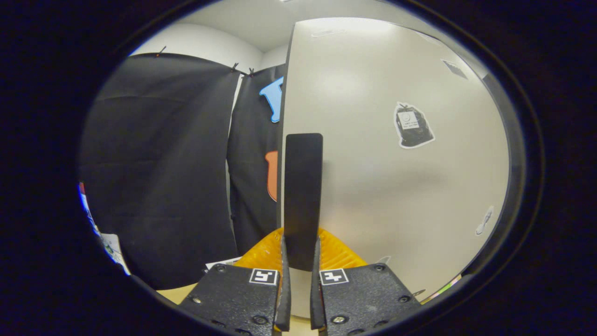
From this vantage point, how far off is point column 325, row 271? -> roughly 0.066 m
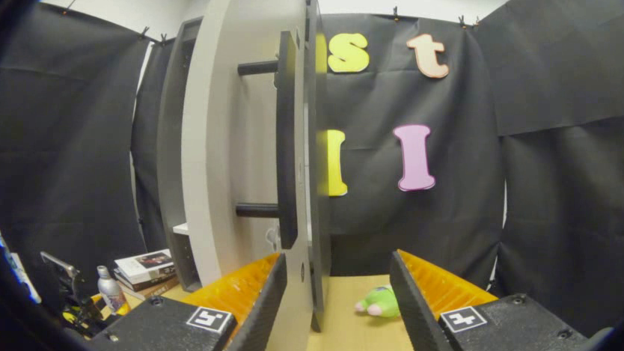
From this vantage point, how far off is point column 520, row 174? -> roughly 0.699 m
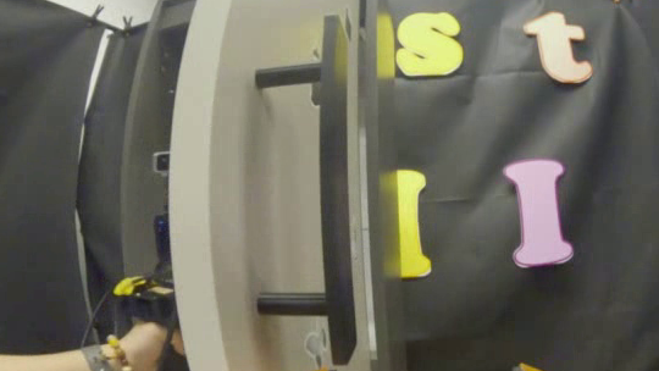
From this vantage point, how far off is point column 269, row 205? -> roughly 0.171 m
